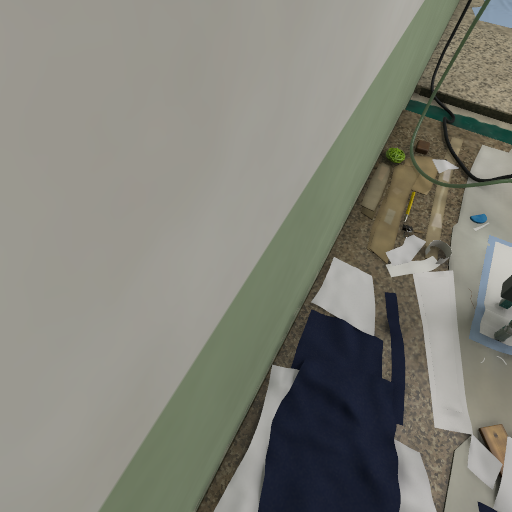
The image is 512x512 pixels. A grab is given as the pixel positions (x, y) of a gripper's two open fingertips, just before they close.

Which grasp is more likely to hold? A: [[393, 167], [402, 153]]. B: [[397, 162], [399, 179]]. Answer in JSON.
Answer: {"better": "A", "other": "finger_hits_object"}

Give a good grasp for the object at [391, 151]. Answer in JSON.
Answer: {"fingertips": [[381, 159], [406, 157]]}

